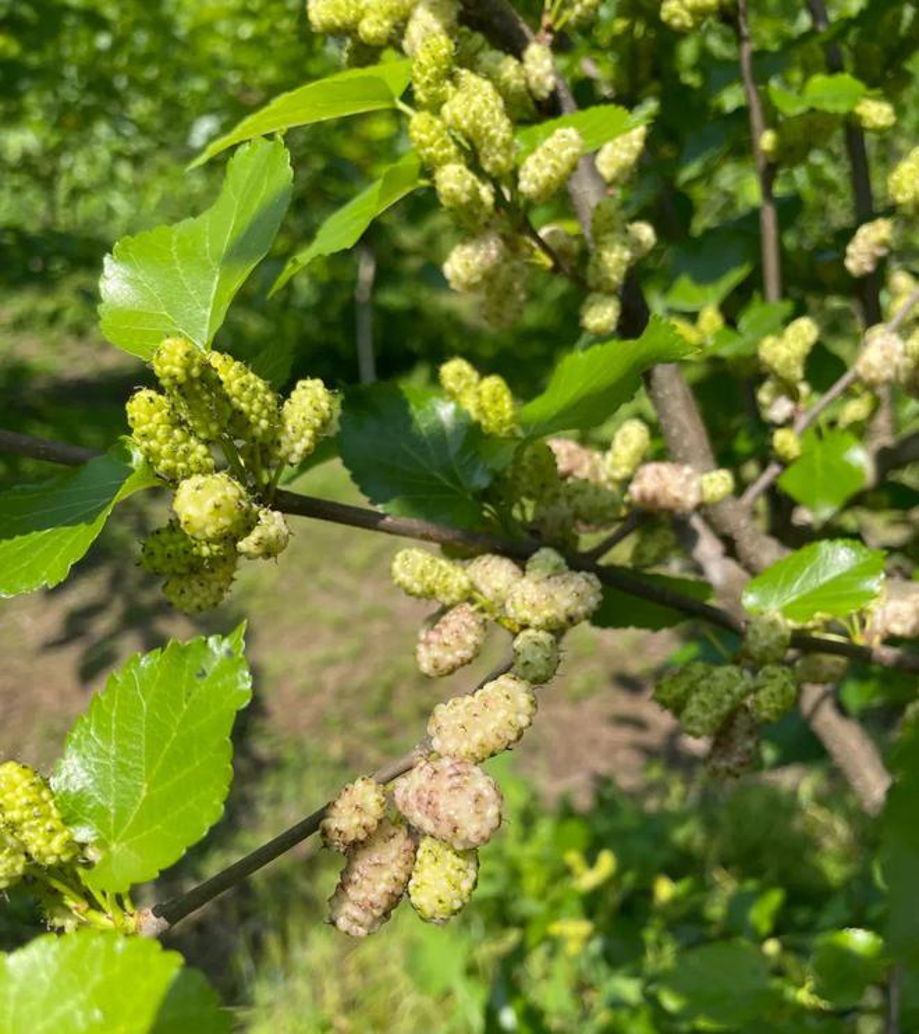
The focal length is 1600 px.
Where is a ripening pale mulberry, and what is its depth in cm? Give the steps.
Location: (372, 880)
Edge pixels: (344, 933), (401, 825)
Size in the image = sqrt((401 - 344)^2 + (933 - 825)^2) = 122 px
Actual size: about 2.2 cm
Depth = focal length * actual size / size in the image = 1600 * 2.2 / 122 = 28.9 cm
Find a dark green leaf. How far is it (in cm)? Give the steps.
Location: (153, 757)
Edge pixels: (92, 883), (212, 638)
Size in the image = sqrt((212 - 92)^2 + (883 - 638)^2) = 273 px
Actual size: about 4.9 cm
Depth = focal length * actual size / size in the image = 1600 * 4.9 / 273 = 28.7 cm
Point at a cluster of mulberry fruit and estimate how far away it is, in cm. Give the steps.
Location: (194, 454)
Edge pixels: (199, 610), (236, 359)
Size in the image = sqrt((236 - 199)^2 + (610 - 359)^2) = 254 px
Actual size: about 4.6 cm
Depth = focal length * actual size / size in the image = 1600 * 4.6 / 254 = 29.0 cm
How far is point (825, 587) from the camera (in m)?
0.368
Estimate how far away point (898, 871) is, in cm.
25.3
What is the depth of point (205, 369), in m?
0.285
